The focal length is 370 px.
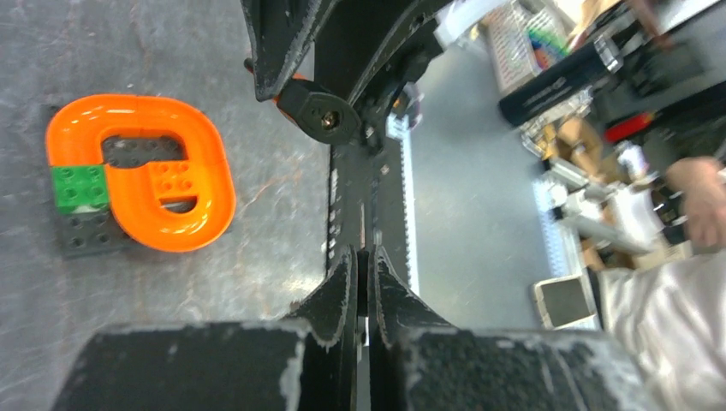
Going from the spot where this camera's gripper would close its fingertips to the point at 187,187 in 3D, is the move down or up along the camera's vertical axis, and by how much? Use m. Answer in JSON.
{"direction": "up", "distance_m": 0.035}

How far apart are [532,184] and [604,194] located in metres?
0.278

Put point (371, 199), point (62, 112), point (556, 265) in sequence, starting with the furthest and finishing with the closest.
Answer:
point (556, 265) → point (371, 199) → point (62, 112)

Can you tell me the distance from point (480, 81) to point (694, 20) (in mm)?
3952

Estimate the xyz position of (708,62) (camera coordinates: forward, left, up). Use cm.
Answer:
(332.3, -306.9, 130.8)

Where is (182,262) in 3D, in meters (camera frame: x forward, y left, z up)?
(0.323, 0.163, -0.049)

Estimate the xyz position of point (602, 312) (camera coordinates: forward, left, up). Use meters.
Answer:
(0.856, -0.544, -0.248)

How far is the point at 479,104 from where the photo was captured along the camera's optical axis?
2.377ft

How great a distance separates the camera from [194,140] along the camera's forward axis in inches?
13.33

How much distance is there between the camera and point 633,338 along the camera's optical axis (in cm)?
80.5

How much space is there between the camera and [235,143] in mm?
392

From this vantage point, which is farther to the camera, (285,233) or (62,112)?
(285,233)

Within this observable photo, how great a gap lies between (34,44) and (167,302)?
24.8 centimetres

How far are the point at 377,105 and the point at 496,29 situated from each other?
50.0 centimetres

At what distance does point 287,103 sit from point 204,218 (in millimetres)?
192

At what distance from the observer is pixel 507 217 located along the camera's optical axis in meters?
0.646

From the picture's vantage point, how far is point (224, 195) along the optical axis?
0.339 metres

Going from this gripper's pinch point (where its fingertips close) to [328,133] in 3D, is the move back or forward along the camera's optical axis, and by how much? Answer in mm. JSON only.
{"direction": "forward", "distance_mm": 39}

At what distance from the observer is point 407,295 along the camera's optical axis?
0.093 m

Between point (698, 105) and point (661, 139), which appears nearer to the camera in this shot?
point (698, 105)

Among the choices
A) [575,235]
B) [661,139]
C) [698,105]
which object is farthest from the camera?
[661,139]

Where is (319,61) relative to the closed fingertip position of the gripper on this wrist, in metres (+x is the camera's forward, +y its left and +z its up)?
(0.072, 0.027, 0.106)

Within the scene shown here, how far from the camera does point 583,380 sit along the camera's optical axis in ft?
0.100

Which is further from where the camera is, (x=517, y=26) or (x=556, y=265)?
(x=517, y=26)

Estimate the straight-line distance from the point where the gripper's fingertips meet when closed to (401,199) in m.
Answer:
0.361

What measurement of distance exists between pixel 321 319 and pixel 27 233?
30.7cm

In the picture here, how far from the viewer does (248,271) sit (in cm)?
35.4
